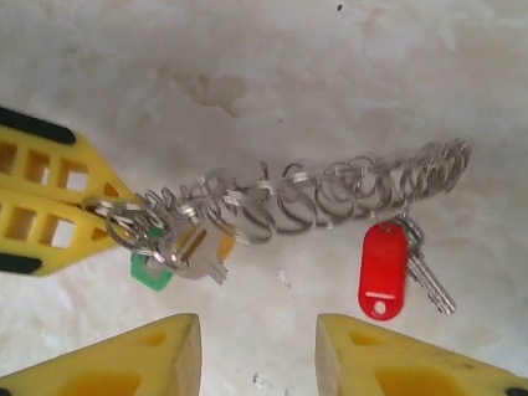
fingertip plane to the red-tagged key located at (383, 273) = 11.7 cm
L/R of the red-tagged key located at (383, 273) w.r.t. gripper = right
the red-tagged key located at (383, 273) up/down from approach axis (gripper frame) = 8.2 cm down
